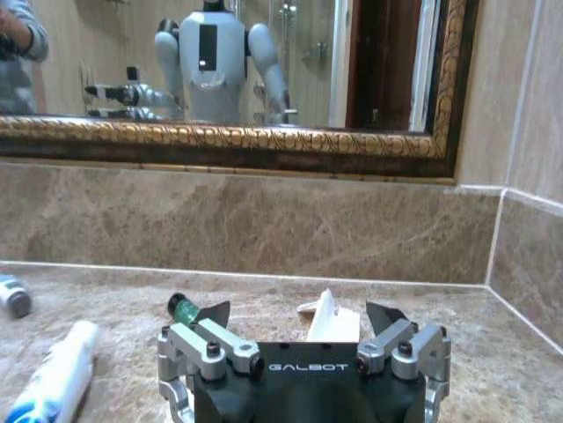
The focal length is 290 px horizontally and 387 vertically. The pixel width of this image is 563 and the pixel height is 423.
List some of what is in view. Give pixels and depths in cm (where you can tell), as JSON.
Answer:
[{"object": "green tube", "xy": [184, 308], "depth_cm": 33.8}, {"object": "wrapper", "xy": [323, 315]}]

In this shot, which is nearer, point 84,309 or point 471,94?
point 84,309

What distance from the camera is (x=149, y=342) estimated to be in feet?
1.066

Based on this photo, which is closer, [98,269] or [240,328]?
[240,328]

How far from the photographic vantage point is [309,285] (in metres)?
0.442

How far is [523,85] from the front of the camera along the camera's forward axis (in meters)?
0.427

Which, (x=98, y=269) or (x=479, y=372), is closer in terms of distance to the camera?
(x=479, y=372)

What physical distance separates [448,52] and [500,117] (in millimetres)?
127

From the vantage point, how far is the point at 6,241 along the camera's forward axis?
460 mm

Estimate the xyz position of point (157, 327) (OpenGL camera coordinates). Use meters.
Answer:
(-0.155, -0.098, -0.347)

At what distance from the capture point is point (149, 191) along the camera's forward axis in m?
0.442

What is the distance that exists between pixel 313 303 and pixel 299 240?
8.5 cm

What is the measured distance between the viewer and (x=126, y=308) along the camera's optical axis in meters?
0.376

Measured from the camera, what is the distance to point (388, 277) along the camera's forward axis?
0.463 metres

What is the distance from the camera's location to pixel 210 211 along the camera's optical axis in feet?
1.460

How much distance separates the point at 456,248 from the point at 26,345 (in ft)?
1.909

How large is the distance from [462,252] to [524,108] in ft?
0.598

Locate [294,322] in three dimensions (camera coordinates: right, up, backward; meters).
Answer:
(0.012, -0.098, -0.369)
